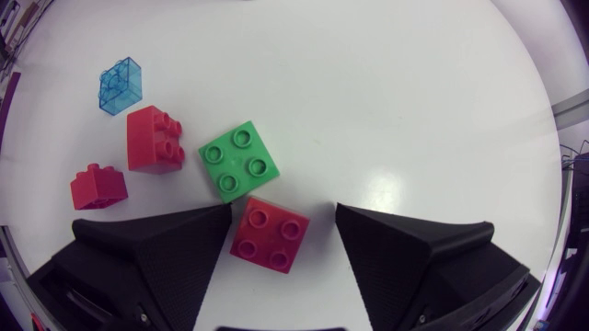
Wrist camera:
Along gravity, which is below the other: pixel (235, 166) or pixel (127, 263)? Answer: Pixel (235, 166).
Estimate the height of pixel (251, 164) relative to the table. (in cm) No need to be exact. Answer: 2 cm.
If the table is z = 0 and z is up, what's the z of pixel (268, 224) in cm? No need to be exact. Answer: 2 cm.
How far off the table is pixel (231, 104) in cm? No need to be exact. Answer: 0 cm.
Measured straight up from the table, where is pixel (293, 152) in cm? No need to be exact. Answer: 0 cm.
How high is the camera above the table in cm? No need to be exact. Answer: 12 cm.
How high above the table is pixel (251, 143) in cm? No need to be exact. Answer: 2 cm.
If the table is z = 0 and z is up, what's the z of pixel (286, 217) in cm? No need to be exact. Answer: 2 cm.
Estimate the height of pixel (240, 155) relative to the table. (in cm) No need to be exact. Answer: 2 cm.
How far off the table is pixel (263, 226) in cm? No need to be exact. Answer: 2 cm.
